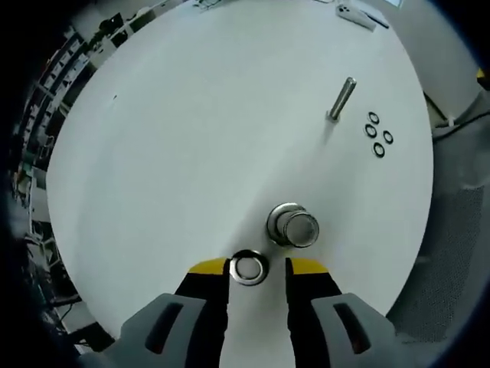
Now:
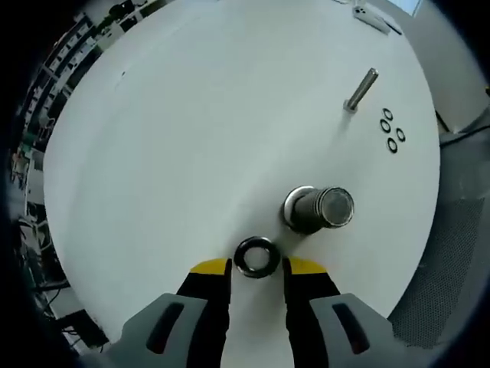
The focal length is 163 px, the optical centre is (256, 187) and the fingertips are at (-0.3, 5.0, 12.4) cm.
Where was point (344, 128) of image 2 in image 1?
[327, 138]
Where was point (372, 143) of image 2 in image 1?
[357, 150]
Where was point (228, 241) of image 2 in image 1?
[224, 249]
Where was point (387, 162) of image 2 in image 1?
[373, 167]
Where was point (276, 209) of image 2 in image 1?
[262, 224]
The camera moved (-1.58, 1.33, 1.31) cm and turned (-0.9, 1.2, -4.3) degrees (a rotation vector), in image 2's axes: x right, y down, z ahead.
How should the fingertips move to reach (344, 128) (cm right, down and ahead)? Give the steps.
In image 1: (327, 138)
Lens distortion: too large to triangulate
Depth by eye: about 14.1 cm
Right of the camera: about 9.0 cm
Down from the camera: about -6.0 cm
From the fingertips = (right, down, depth) - fingertips = (9.0, -6.0, 14.1) - (-0.3, 5.0, 12.4) = (9.3, -11.0, 1.7) cm
Between the fingers? no
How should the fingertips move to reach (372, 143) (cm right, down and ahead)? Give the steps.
In image 1: (357, 150)
Lens distortion: too large to triangulate
Depth by eye: about 13.7 cm
Right of the camera: about 12.5 cm
Down from the camera: about -4.7 cm
From the fingertips = (right, down, depth) - fingertips = (12.5, -4.7, 13.7) - (-0.3, 5.0, 12.4) = (12.8, -9.7, 1.3) cm
Between the fingers? no
